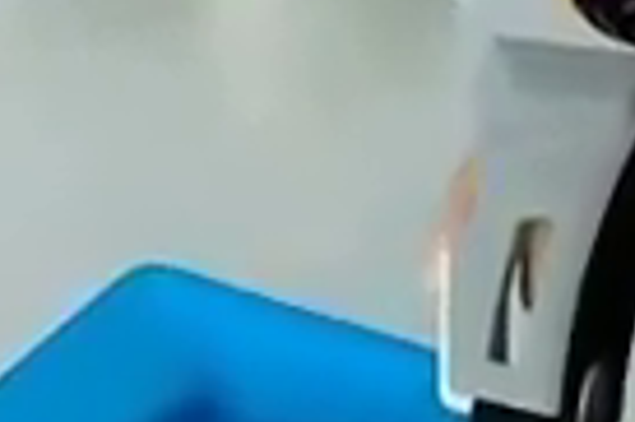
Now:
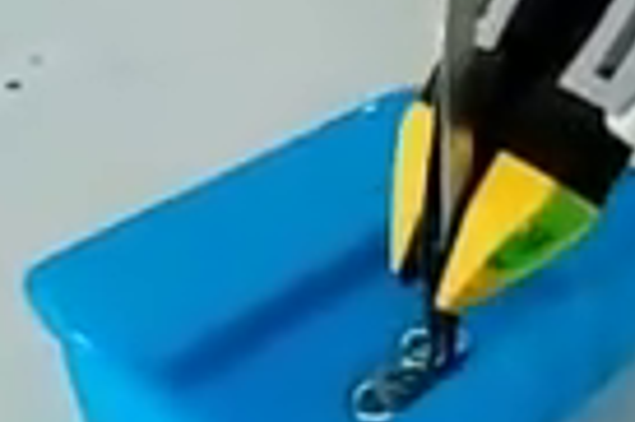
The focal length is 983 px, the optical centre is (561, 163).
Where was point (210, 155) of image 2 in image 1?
out of view
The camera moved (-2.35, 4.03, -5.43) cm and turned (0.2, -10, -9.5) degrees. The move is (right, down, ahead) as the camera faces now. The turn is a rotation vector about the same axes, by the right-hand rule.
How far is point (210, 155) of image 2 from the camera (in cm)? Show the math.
Match in image 1: out of view, so can't triangulate
Depth by eye ≈ 40.4 cm
